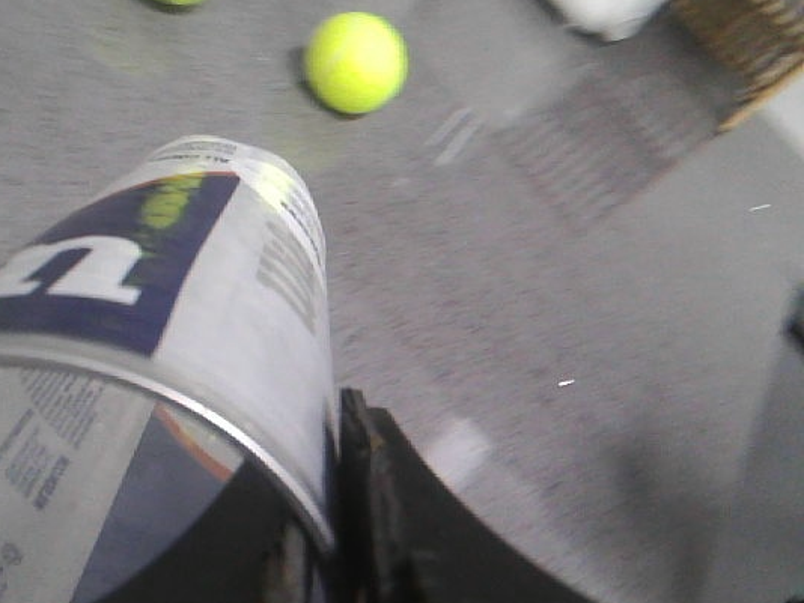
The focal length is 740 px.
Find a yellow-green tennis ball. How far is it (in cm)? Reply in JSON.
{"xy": [357, 60], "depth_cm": 49.3}
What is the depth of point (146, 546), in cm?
14.8
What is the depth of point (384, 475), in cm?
9.7
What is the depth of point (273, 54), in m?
0.516
